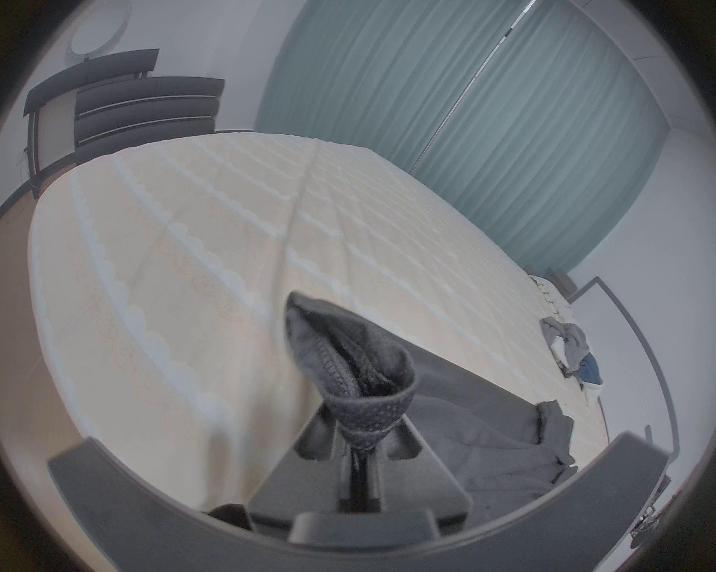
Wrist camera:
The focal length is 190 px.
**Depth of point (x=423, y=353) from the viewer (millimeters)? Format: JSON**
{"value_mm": 188}

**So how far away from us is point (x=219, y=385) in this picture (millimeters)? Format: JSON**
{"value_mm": 91}

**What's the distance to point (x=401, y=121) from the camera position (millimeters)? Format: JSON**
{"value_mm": 1144}

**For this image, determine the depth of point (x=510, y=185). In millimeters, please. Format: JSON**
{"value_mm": 1102}

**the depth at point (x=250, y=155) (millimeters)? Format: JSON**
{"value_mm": 299}

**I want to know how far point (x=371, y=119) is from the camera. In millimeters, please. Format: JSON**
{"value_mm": 1199}

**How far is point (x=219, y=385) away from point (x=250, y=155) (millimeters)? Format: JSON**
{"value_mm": 394}

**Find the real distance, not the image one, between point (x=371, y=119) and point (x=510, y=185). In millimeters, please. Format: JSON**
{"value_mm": 1169}

